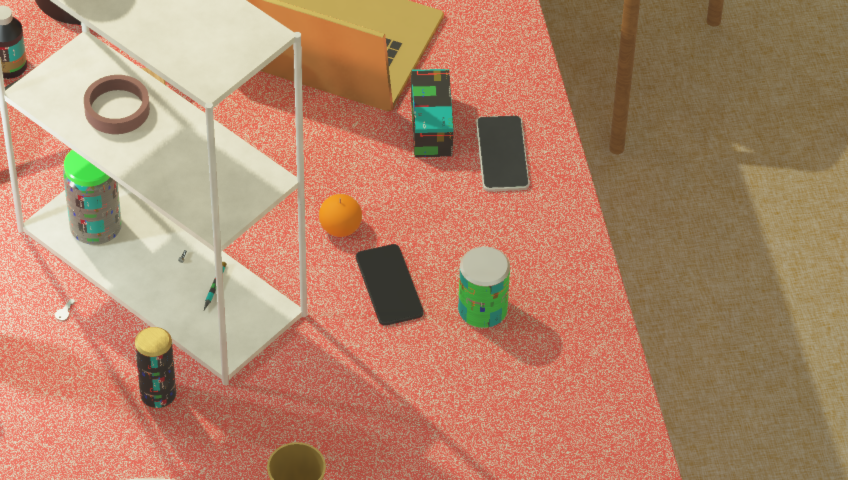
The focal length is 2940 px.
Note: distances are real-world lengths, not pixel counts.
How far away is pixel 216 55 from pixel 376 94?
0.753 metres

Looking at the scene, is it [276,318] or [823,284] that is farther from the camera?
[823,284]

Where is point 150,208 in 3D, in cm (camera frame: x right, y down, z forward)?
(-41.9, -4.8, 450.0)

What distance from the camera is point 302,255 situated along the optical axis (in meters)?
4.273

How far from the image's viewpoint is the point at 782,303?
17.014 feet

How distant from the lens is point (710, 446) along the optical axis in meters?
4.990

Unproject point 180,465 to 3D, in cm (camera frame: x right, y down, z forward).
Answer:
(-34.9, 32.4, 421.6)

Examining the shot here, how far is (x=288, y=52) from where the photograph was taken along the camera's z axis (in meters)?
4.610

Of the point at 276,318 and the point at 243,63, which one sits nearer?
the point at 243,63

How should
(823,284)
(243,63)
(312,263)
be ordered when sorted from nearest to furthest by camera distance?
(243,63) < (312,263) < (823,284)

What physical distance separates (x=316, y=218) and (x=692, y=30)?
1.332 meters

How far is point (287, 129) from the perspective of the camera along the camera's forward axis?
462.1cm

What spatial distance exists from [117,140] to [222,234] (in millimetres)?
232

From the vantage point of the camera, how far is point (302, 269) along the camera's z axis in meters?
4.299

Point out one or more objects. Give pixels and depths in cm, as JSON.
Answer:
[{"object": "can", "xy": [155, 367], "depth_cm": 419.7}, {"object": "jar", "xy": [91, 201], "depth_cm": 436.6}]

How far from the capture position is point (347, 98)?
4.661 meters

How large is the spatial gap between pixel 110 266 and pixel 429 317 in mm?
488

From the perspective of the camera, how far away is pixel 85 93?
13.819ft
